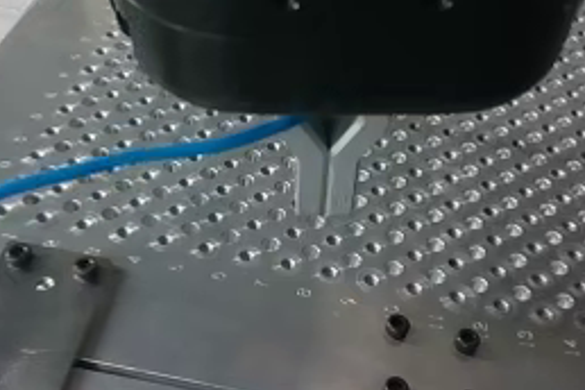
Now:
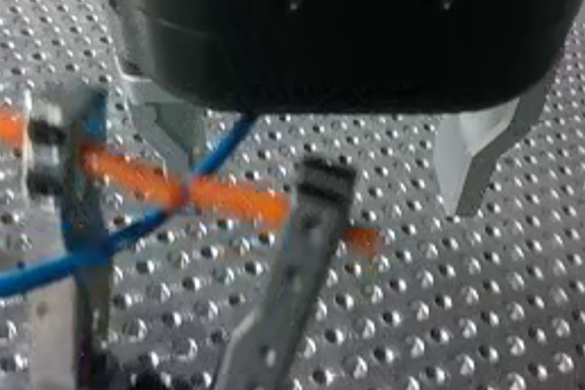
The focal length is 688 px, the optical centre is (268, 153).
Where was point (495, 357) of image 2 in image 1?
out of view
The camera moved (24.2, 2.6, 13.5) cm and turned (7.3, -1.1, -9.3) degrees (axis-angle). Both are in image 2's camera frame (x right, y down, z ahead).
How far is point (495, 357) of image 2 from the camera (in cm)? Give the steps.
In image 1: out of view, so can't triangulate
Depth by eye ≈ 27.7 cm
